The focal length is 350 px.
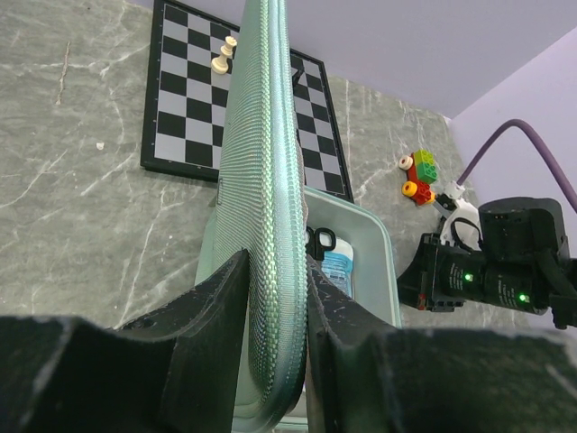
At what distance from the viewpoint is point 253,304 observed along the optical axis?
0.125 metres

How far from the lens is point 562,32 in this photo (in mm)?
722

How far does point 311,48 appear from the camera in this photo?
0.667 m

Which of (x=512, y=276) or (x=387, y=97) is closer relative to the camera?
(x=512, y=276)

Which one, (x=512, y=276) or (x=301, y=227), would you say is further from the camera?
(x=512, y=276)

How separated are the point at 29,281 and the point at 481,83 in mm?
943

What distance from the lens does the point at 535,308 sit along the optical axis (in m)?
0.356

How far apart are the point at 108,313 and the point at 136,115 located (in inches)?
9.88

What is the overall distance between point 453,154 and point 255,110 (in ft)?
2.713

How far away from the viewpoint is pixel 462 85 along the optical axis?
2.706 ft

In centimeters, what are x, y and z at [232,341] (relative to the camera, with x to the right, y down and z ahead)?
(-1.7, 3.7, 10.8)

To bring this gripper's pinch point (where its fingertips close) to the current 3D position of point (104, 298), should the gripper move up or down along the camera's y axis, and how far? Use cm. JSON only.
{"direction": "down", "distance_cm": 6.0}

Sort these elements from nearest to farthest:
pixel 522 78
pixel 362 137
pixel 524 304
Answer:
1. pixel 524 304
2. pixel 362 137
3. pixel 522 78

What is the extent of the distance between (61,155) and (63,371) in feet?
1.382

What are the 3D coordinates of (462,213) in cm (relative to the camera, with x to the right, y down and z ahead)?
(22.4, -0.7, 45.0)

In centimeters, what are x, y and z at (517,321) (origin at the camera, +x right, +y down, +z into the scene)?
(45.5, 20.3, 68.8)

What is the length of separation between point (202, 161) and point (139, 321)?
38.8 centimetres

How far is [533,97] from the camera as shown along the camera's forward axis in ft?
2.512

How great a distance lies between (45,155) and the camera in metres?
0.372

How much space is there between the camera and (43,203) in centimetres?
35.2

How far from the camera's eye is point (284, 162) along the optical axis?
130mm

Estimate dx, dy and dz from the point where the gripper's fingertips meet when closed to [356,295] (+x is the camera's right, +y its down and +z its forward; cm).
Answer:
(10.1, 8.7, 33.4)

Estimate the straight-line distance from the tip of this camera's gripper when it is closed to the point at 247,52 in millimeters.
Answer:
105

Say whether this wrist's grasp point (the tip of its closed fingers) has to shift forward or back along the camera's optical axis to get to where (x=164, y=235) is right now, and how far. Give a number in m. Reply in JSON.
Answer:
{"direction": "forward", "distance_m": 0.251}

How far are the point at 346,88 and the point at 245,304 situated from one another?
0.679 meters

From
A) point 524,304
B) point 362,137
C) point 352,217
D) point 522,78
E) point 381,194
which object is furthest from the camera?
point 522,78

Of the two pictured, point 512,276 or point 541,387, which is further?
point 512,276
